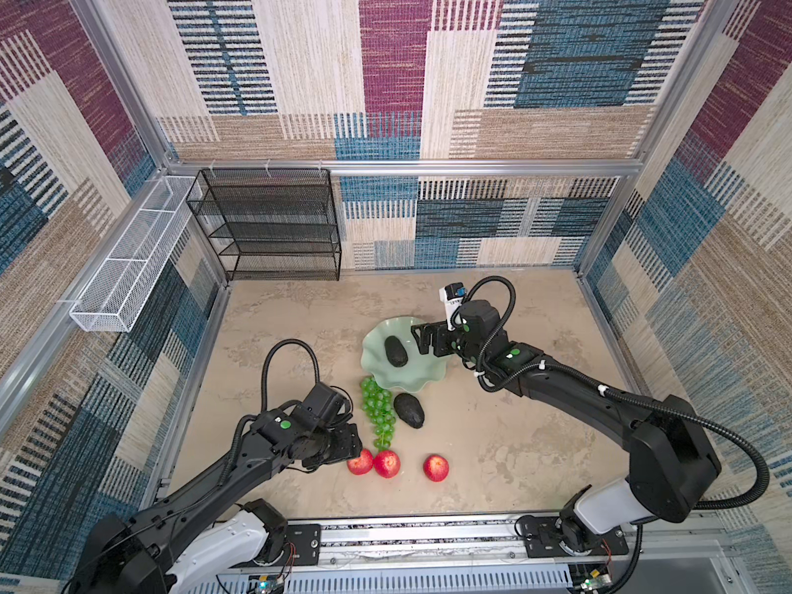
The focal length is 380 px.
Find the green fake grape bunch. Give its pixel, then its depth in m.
(379, 401), 0.892 m
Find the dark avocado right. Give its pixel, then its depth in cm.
(397, 354), 98.6 cm
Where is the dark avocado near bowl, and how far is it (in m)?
(408, 407), 0.885 m
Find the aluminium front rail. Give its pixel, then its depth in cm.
(441, 553), 74.1 cm
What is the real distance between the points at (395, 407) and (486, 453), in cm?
23.2
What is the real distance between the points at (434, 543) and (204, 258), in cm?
100.4
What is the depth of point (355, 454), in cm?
71.6
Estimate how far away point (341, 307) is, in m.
1.150
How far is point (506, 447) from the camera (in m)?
0.874
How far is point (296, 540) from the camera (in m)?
0.747
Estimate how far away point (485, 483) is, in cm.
82.4
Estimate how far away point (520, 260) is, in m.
1.258
